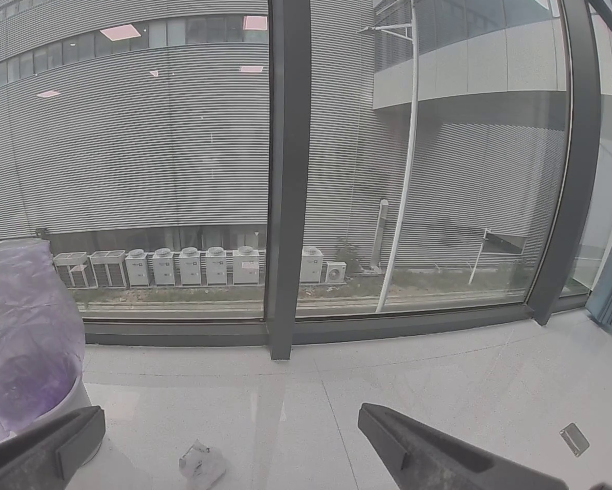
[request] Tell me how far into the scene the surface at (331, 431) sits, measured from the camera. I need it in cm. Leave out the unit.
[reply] 62.0
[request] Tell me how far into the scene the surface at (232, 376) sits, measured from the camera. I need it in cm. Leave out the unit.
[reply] 74.4
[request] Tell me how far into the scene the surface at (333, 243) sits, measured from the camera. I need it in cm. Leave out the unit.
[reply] 94.1
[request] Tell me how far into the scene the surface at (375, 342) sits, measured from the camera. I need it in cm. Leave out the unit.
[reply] 101.1
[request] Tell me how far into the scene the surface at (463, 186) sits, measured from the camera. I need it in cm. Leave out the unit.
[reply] 101.8
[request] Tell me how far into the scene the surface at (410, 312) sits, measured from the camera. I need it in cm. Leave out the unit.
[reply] 114.4
